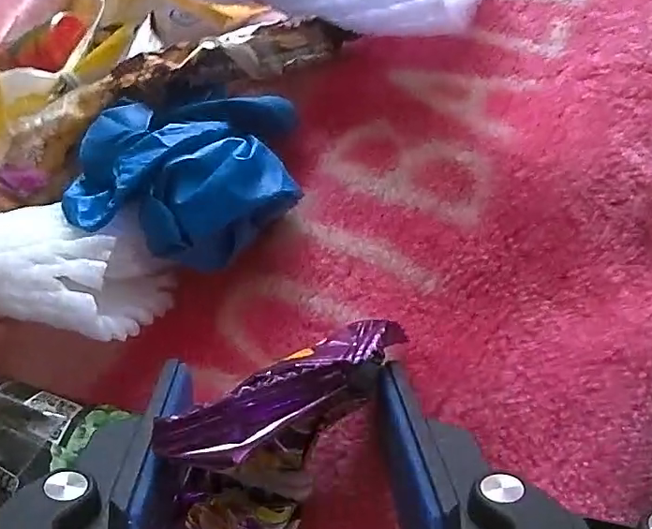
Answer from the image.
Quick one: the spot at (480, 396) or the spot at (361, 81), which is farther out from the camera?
the spot at (361, 81)

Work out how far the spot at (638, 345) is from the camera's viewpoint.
0.123 metres

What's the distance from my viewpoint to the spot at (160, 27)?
0.200 metres

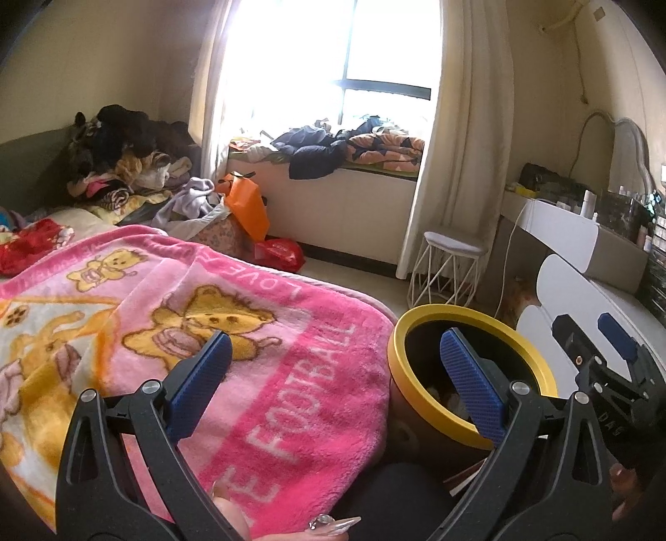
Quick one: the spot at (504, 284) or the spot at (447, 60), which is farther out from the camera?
the spot at (504, 284)

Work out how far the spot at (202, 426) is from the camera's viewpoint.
0.186 metres

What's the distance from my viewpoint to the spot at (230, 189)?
1.473 metres

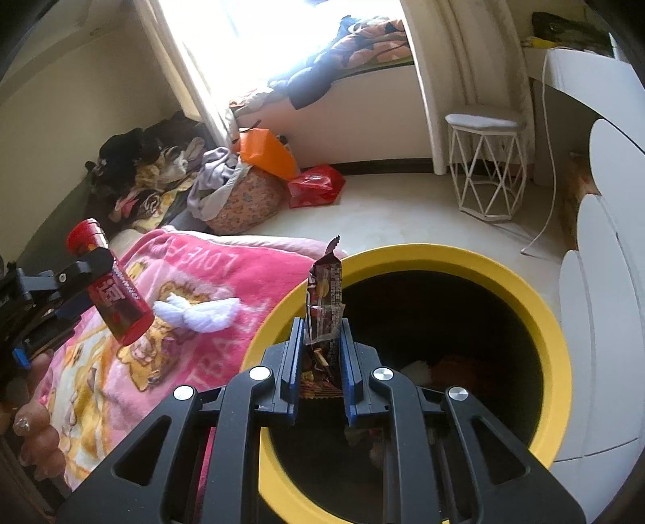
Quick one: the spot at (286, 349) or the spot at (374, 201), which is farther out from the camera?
the spot at (374, 201)

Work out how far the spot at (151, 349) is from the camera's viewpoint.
0.310 metres

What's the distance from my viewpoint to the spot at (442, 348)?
0.287 metres

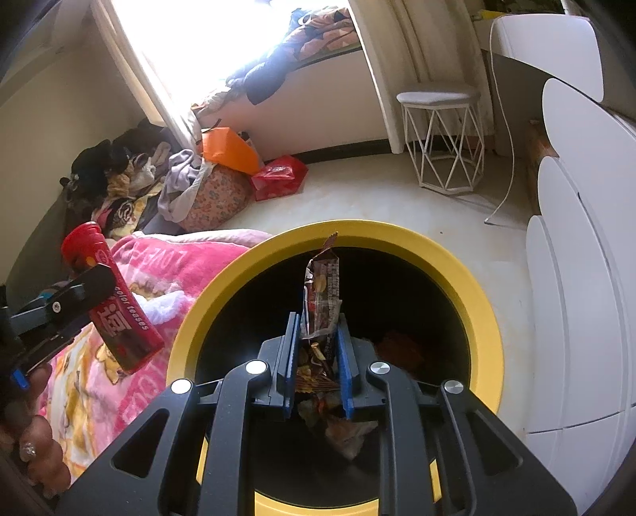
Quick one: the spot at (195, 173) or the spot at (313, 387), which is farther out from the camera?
the spot at (195, 173)

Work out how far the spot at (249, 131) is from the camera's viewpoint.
1.478 metres

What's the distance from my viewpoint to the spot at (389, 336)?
0.300 metres

